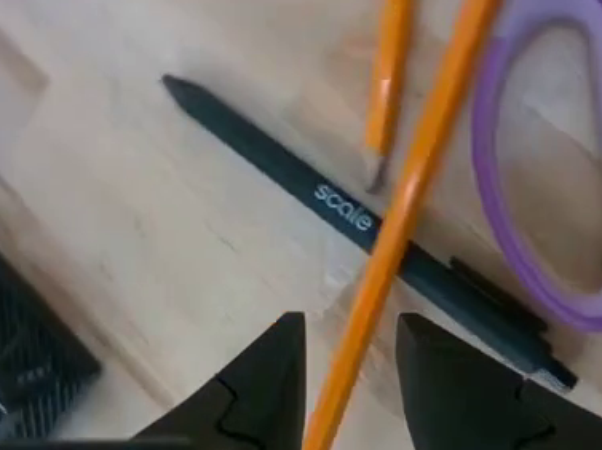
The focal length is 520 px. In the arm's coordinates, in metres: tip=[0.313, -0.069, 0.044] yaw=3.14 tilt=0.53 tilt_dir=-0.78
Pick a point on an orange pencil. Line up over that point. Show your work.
Orange pencil: pixel (406, 206)
Going straight down, the gripper lands at: (383, 321)
Gap right in the picture ≈ 0.005 m
Gap up in the picture ≈ 0.029 m
Picture right, in the arm's axes = (cos(yaw), sin(yaw)) = (cos(3.14), sin(3.14)) = (-1.000, 0.002)
Picture up, in the arm's axes = (-sin(yaw), cos(yaw)) = (-0.002, -1.000)
Move = gap right × picture right + gap up × picture up = 0.005 × (-1.000, 0.002) + 0.029 × (-0.002, -1.000) = (-0.005, -0.029) m
Target = tip + move = (0.313, -0.069) + (-0.005, -0.029) = (0.308, -0.098) m
Distance to move = √((-0.005)² + (-0.029)²) = 0.029 m
Lined up to begin with (within 0.02 m)? 0.029 ≥ 0.02, so no
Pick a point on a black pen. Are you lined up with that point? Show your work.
Black pen: pixel (348, 219)
Going straight down, the gripper lands at: (383, 321)
Gap right in the picture ≈ -0.011 m
Gap up in the picture ≈ 0.026 m
Picture right, in the arm's axes = (cos(yaw), sin(yaw)) = (cos(3.14), sin(3.14)) = (-1.000, 0.002)
Picture up, in the arm's axes = (-sin(yaw), cos(yaw)) = (-0.002, -1.000)
Move = gap right × picture right + gap up × picture up = -0.011 × (-1.000, 0.002) + 0.026 × (-0.002, -1.000) = (0.011, -0.026) m
Target = tip + move = (0.313, -0.069) + (0.011, -0.026) = (0.324, -0.095) m
Distance to move = √(0.011² + (-0.026)²) = 0.028 m
Lined up (within 0.02 m)? 0.028 ≥ 0.02, so no
